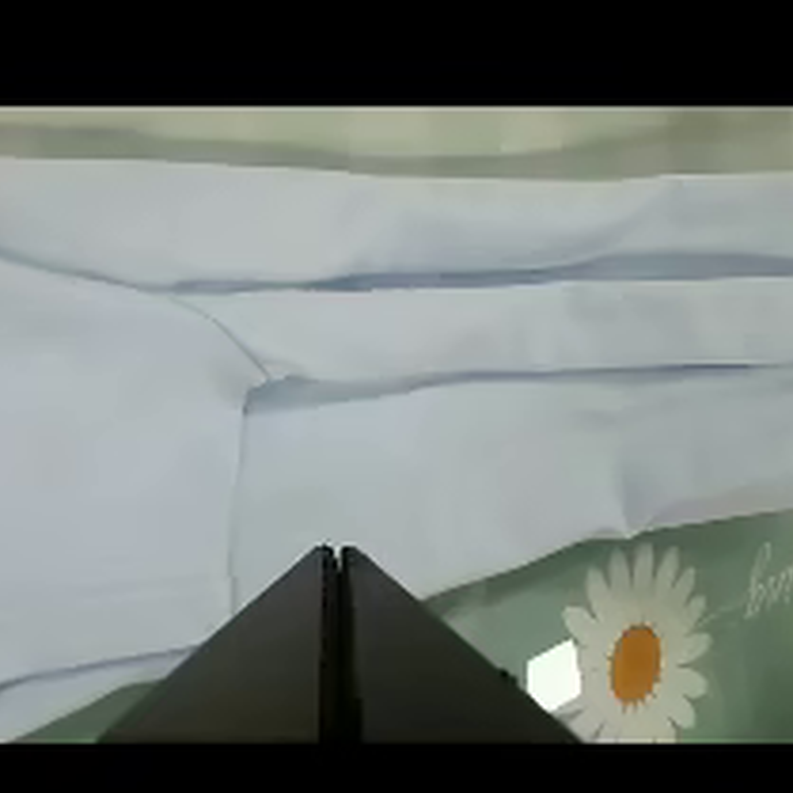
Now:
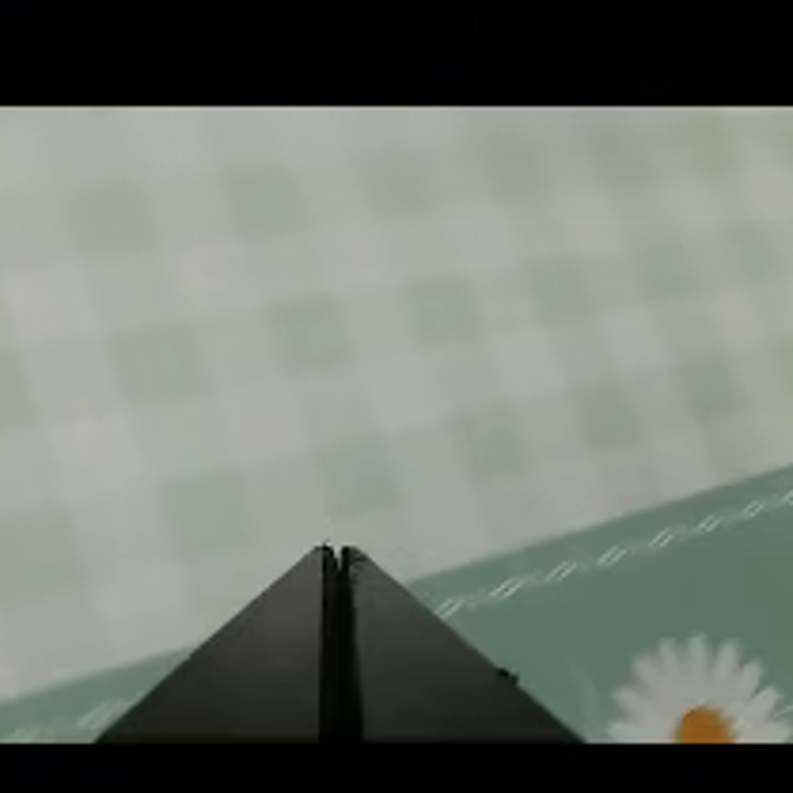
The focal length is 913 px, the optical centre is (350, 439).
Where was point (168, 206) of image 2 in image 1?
out of view
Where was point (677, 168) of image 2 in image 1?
out of view
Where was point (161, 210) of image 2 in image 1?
out of view
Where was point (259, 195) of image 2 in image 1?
out of view
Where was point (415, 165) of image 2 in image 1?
out of view
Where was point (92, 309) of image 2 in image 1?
out of view
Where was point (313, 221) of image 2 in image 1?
out of view
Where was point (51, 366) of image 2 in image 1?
out of view
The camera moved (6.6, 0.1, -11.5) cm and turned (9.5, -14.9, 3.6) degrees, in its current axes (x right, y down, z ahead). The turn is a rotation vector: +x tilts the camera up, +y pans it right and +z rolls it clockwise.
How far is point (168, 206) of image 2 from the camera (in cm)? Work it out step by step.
Match in image 1: out of view, so can't triangulate
Estimated depth ≈ 43.8 cm
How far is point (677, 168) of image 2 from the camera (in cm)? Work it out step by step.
Match in image 1: out of view, so can't triangulate
Estimated depth ≈ 54.9 cm
